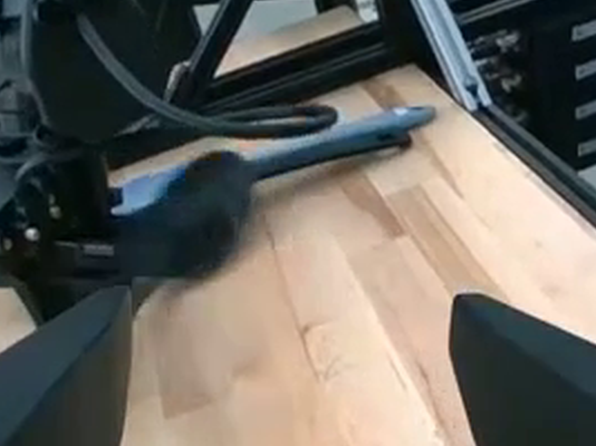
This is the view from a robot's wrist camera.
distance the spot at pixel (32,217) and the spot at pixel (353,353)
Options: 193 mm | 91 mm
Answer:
193 mm
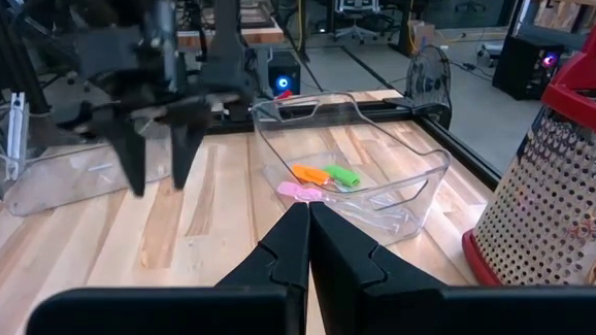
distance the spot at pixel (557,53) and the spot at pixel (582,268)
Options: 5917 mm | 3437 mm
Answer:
3437 mm
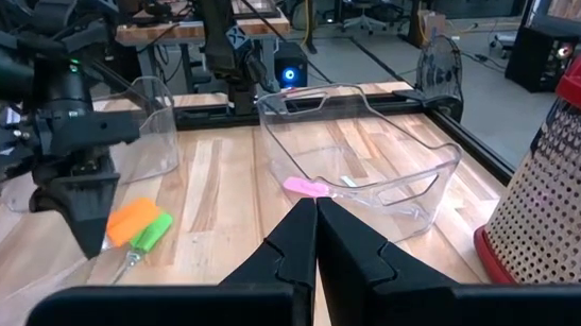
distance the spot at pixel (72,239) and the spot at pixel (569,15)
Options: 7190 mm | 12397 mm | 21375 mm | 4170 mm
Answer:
4170 mm
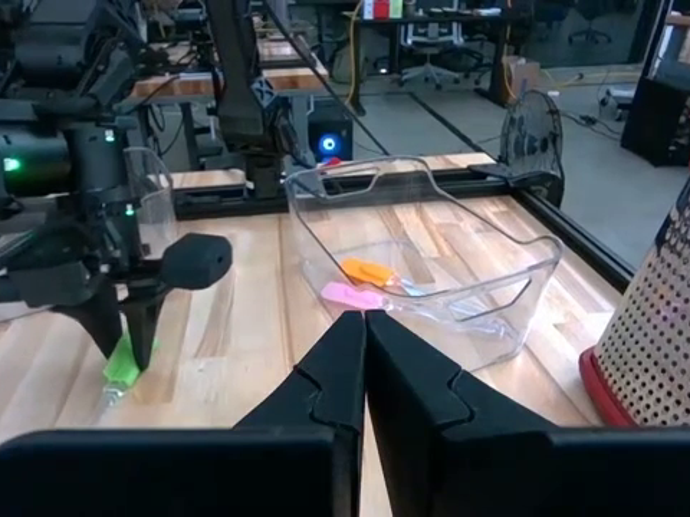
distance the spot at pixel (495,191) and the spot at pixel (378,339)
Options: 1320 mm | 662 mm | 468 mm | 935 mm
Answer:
662 mm
